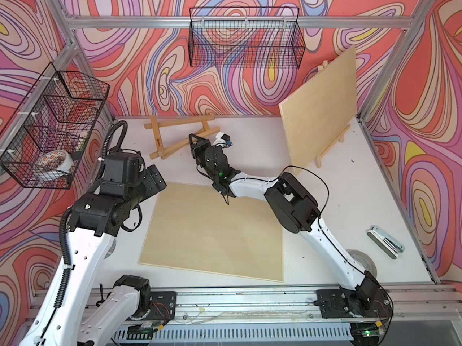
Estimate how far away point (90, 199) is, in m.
0.468
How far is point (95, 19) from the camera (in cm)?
90.5
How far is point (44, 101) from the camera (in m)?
0.772
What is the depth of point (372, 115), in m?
1.207
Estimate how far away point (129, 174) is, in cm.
53.2
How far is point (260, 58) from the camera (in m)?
1.047
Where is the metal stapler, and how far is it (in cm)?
(386, 241), 84.1 cm
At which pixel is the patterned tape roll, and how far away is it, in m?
(61, 160), 0.728 m
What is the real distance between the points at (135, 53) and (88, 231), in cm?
77.2
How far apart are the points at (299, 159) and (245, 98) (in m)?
0.434
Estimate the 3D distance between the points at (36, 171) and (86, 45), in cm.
51.3
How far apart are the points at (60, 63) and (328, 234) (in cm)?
94.9
